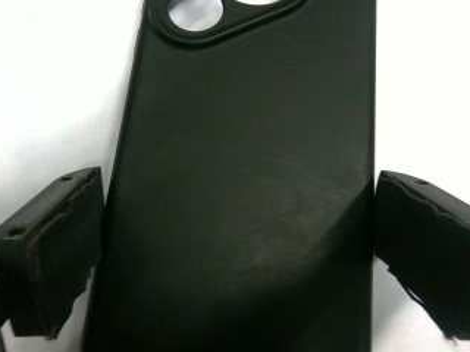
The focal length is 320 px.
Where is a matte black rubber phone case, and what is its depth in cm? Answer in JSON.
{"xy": [232, 272], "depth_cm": 8.1}
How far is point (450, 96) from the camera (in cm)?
10.8
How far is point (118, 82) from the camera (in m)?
0.108
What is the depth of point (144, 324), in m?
0.079
